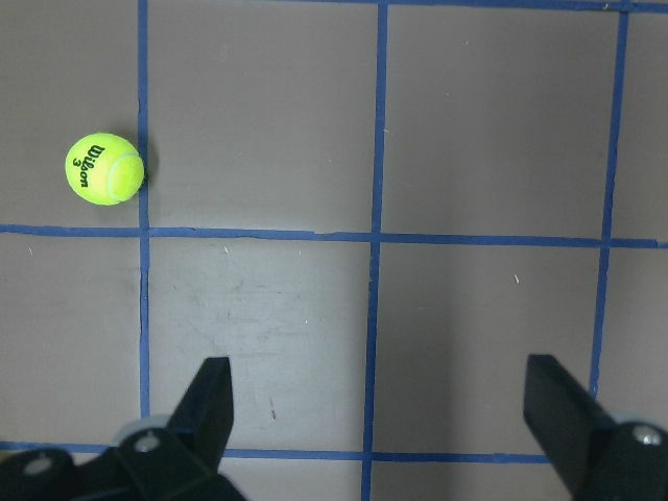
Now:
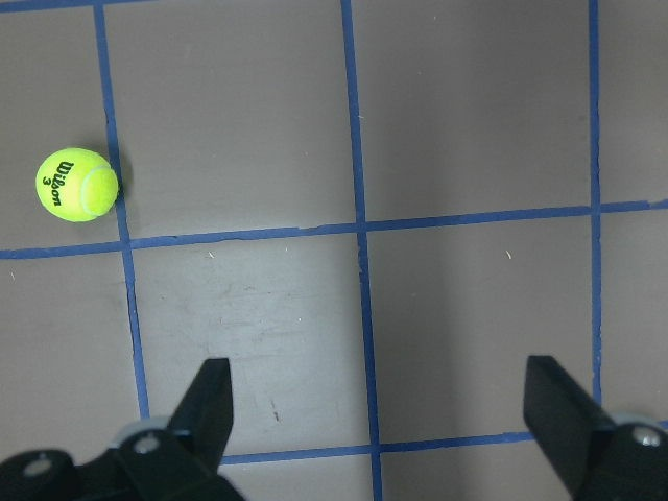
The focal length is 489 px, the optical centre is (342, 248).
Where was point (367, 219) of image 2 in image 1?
[382, 230]
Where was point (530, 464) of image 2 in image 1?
[518, 487]
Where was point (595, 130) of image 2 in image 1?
[612, 166]
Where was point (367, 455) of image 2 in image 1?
[359, 462]
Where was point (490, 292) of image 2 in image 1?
[494, 314]
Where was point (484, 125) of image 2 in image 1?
[505, 151]
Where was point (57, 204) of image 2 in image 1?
[84, 185]
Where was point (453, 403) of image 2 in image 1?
[448, 419]
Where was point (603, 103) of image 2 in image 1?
[622, 141]
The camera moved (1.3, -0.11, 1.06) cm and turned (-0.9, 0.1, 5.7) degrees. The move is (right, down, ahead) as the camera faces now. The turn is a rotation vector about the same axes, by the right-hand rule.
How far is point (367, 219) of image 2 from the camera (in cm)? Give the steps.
Match in image 1: (382, 230)
Lens distortion: small
With the camera's turn undone = (382, 230) rotated by (0.9, -0.1, -5.7) degrees = (379, 218)
Disparity in x = 379 - 367 = 12 px
Pixels from centre = 379 - 342 = 37 px
Depth = (focal length · move right - pixels from centre · move ahead) / disparity = (489 · 1.3 - 37 · 1.06) / 12 = (635.7 - 39.22) / 12 = 596.48 / 12 = 49.7 cm
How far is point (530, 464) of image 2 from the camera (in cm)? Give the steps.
Match in image 1: (518, 487)
Lens distortion: small
With the camera's turn undone = (518, 487) rotated by (0.9, -0.1, -5.7) degrees = (538, 459)
Disparity in x = 538 - 530 = 8 px, too small to triangulate
Depth ≈ 52.6 cm
